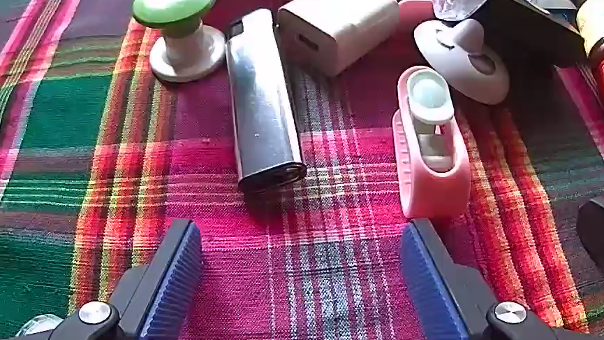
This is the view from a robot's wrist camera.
dist the white charger cube seen at (336, 22) to the silver lighter seen at (266, 143) (centimeters): 5
the silver lighter grasp width (centimeters): 2
sensor-to-silver lighter distance (centimeters): 13
range to the pink clip seen at (433, 165) (centimeters): 12
